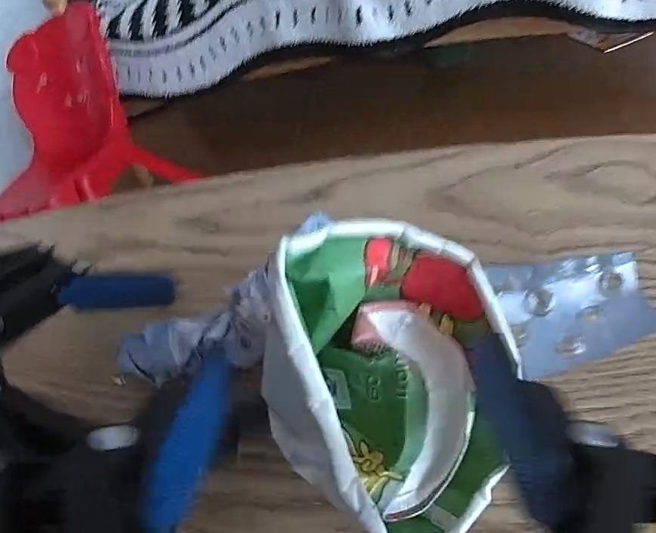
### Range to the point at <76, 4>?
It's 72.2 cm away.

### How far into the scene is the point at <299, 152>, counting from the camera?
113.9 cm or so.

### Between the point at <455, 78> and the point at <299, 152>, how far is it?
They're about 46.3 cm apart.

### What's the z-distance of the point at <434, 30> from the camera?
Depth: 66.4 cm.

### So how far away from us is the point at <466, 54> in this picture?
Close to 117.0 cm.

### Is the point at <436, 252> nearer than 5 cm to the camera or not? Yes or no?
No.

